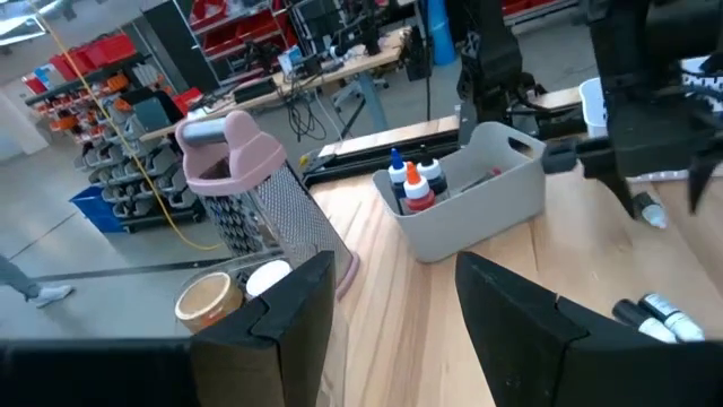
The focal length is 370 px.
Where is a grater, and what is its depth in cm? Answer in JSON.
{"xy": [267, 216], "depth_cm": 38.3}
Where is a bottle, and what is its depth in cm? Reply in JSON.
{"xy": [628, 312], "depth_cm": 29.4}
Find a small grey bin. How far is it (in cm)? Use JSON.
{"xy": [498, 204], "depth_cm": 41.0}
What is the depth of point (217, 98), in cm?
237.7
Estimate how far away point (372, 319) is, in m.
0.404
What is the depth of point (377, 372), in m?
0.347
